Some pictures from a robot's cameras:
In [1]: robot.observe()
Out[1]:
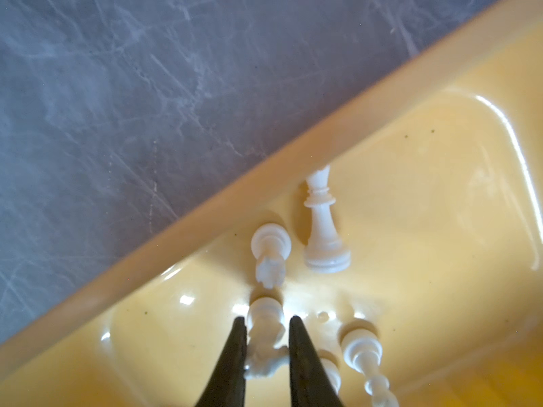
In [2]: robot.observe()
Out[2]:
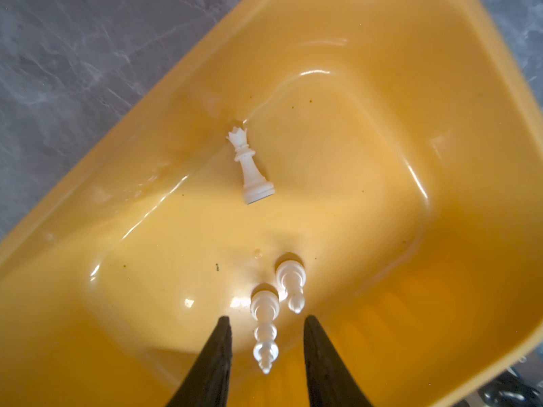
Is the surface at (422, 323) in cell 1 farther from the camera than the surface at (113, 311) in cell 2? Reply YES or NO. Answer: NO
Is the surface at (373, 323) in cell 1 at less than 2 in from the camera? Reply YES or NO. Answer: NO
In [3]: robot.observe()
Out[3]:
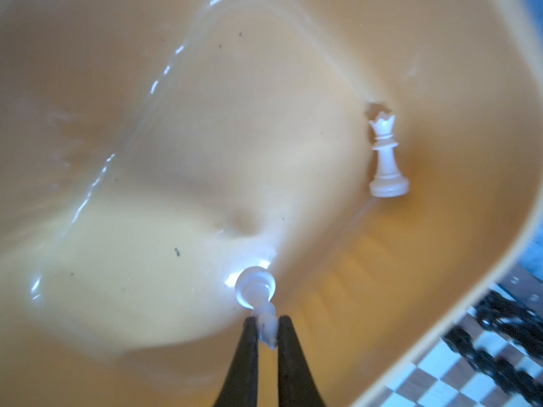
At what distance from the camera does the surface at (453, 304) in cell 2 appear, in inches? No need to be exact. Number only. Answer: 5
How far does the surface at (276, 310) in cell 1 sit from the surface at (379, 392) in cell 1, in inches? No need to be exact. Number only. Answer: 2
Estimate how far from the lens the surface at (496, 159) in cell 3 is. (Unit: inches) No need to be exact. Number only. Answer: 4
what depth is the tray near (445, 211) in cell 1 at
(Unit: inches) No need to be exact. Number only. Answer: 4
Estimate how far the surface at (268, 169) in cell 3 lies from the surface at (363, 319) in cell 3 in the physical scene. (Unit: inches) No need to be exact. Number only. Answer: 4
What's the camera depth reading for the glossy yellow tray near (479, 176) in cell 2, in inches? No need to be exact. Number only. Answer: 4
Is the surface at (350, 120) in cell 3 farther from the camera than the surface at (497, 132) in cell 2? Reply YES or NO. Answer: YES
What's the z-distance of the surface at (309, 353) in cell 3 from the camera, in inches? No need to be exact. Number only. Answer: 5
